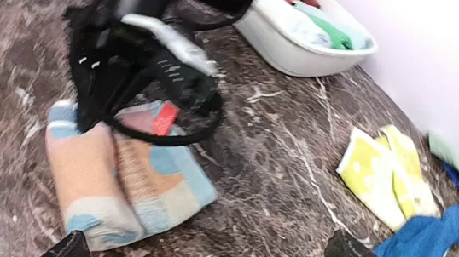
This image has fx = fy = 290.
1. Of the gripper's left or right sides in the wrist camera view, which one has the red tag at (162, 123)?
left
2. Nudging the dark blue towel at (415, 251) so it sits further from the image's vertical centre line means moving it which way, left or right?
right
